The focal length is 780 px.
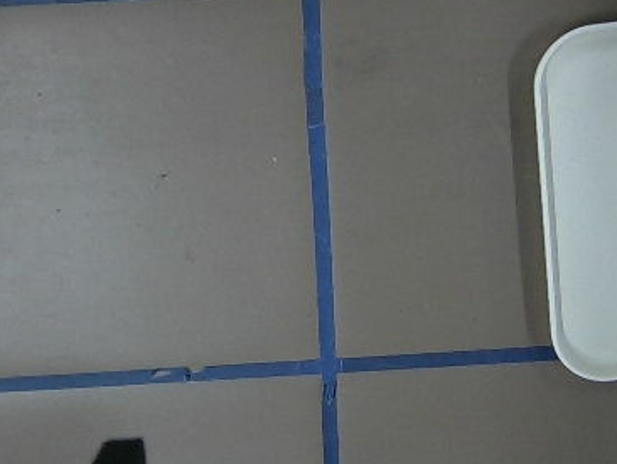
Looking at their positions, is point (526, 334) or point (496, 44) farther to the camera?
point (526, 334)

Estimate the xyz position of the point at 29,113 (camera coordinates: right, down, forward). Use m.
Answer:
(-0.163, -0.069, 0.457)

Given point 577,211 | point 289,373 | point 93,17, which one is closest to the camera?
point 93,17

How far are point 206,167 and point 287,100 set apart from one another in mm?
63

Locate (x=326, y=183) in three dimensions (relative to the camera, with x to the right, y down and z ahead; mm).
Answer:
(11, -29, 470)

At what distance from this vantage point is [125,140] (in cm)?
46.2

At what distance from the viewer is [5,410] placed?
1.678 feet

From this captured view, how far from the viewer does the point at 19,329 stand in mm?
496

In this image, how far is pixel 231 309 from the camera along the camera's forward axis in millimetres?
492

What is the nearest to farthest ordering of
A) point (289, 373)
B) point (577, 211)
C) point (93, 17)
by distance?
1. point (93, 17)
2. point (577, 211)
3. point (289, 373)

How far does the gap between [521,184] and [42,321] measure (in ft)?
1.002

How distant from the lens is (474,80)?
1.486ft

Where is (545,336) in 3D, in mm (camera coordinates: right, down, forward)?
(149, 66, 498)

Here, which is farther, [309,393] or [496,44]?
[309,393]

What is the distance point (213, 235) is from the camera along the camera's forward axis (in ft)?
1.572

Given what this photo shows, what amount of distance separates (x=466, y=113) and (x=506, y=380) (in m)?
0.174

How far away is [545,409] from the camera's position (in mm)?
512

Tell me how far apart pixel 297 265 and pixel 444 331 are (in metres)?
0.102

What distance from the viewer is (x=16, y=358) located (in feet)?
1.644

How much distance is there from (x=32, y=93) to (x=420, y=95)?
0.226m

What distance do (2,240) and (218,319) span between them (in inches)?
5.47

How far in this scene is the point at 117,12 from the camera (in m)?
0.441

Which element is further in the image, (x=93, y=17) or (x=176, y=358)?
(x=176, y=358)
